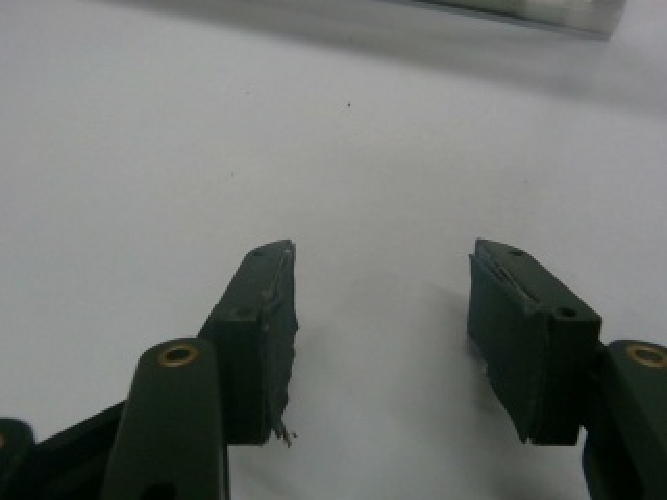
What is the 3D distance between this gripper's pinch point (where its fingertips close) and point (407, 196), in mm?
38

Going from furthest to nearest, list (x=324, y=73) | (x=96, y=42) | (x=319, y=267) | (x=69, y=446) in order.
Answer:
(x=96, y=42), (x=324, y=73), (x=319, y=267), (x=69, y=446)

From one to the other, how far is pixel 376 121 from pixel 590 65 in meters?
0.080

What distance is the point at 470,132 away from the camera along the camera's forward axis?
149 mm

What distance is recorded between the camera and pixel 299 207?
0.465 ft

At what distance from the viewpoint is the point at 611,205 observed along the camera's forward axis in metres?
0.127

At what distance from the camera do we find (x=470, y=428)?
0.331ft

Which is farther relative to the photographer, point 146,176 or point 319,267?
point 146,176

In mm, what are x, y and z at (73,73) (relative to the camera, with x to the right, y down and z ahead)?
(-114, -77, 200)

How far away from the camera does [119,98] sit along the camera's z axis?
0.185m

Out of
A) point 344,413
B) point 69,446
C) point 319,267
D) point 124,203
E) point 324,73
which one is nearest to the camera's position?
point 69,446

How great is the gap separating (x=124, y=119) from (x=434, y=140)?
120 mm

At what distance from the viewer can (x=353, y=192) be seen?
0.466ft

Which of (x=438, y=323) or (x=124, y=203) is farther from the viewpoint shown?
(x=124, y=203)

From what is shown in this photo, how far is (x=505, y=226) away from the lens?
12.8 centimetres

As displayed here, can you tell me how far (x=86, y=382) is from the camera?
120mm

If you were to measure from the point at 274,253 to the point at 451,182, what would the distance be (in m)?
0.072

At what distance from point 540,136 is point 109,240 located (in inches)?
5.61

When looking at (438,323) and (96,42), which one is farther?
(96,42)

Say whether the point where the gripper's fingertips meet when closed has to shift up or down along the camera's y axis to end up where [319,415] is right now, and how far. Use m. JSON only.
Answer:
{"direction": "down", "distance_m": 0.031}

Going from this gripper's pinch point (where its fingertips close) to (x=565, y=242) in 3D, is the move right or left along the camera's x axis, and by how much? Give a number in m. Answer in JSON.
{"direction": "right", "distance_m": 0.052}

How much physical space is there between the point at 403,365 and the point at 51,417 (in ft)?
0.295

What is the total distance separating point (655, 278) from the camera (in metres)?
0.114

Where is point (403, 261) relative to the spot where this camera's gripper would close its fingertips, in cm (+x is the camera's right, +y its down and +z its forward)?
(0.8, -0.5, 1.4)

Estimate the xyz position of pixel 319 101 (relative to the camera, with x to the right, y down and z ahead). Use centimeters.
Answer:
(-0.5, -5.5, 16.8)

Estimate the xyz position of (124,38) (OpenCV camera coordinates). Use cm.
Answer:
(-9.7, -9.8, 21.0)

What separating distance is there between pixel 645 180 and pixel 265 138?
4.77 inches
